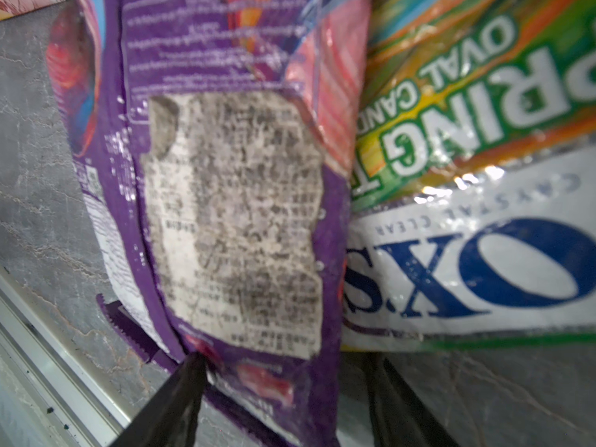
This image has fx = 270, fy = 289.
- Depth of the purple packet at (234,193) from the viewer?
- About 5.8 cm.
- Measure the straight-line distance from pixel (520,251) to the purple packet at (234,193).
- About 5.7 cm.
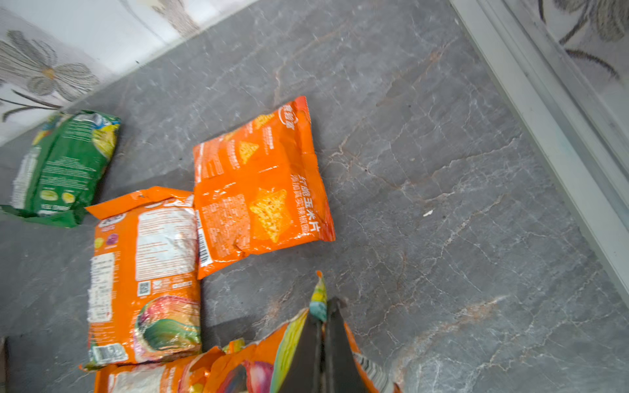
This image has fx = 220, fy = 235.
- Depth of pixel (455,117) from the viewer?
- About 19.9 cm.
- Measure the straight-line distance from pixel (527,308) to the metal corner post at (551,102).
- About 16.7 cm.
